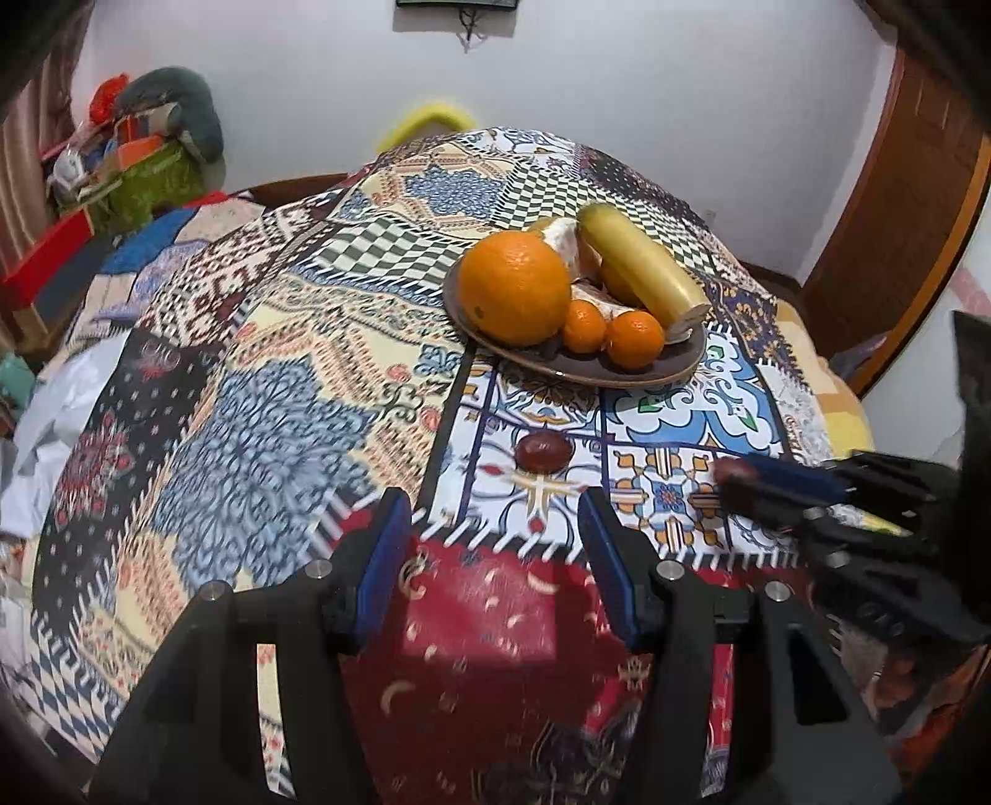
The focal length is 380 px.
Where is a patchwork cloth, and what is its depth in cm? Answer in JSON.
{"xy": [304, 373], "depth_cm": 19.0}
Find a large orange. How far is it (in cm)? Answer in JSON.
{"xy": [514, 283], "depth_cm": 18.5}
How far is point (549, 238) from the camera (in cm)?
23.0
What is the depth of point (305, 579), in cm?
7.1
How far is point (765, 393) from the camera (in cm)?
23.1
